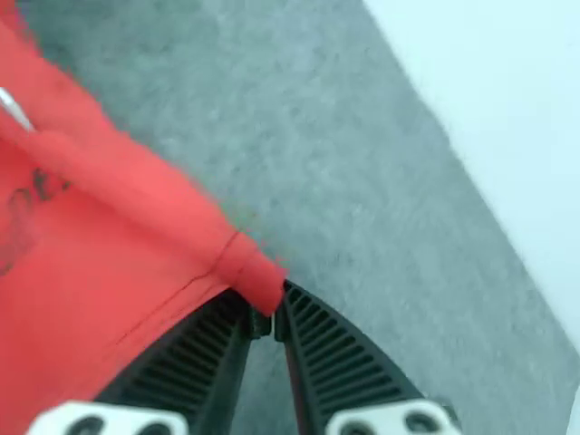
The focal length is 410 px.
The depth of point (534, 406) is 0.47 m.
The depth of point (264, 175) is 0.30 m.
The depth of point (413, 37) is 0.39 m.
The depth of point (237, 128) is 0.30 m.
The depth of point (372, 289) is 0.35 m.
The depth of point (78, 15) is 0.24 m.
